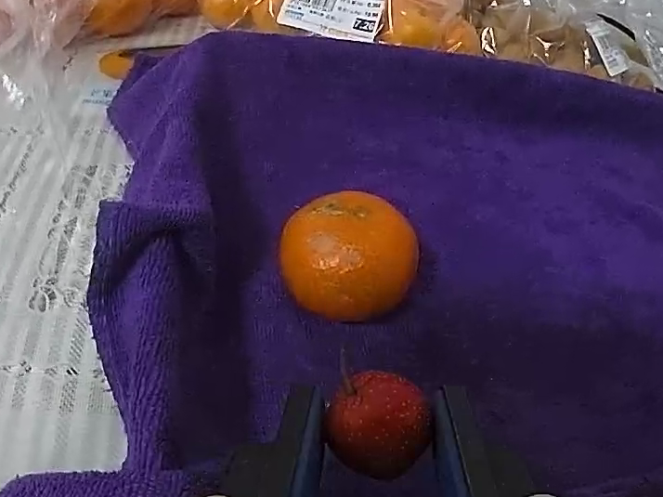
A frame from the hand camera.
In distance from the camera, the large orange mandarin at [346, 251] compared with the purple cloth at [594, 234] is closer.
Left/right direction to push the purple cloth at [594, 234] to the large orange mandarin: left.
